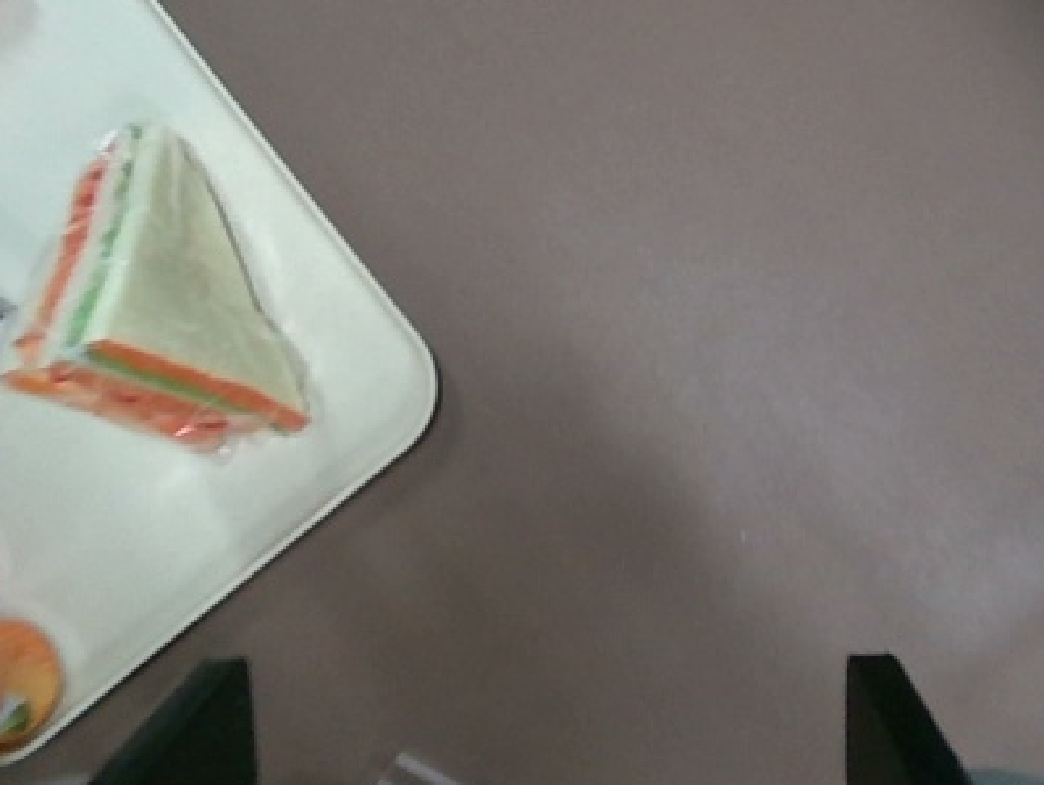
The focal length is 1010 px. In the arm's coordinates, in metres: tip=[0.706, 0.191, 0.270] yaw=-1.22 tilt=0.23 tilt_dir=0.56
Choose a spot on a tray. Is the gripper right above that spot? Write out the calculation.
Tray: pixel (363, 347)
Going straight down, the gripper lands at: (637, 509)
Error right in the image ≈ -0.117 m
Error up in the image ≈ 0.070 m
Image right, in the arm's axes = (cos(yaw), sin(yaw)) = (cos(-1.22), sin(-1.22)) = (0.344, -0.939)
Image up, in the arm's axes = (-sin(yaw), cos(yaw)) = (0.939, 0.344)
Move = error right × image right + error up × image up = -0.117 × (0.344, -0.939) + 0.070 × (0.939, 0.344) = (0.025, 0.134) m
New position = tip + move = (0.706, 0.191) + (0.025, 0.134) = (0.731, 0.325) m
Distance to move = √(0.025² + 0.134²) = 0.136 m
Lined up (within 0.02 m)? 0.136 ≥ 0.02, so no
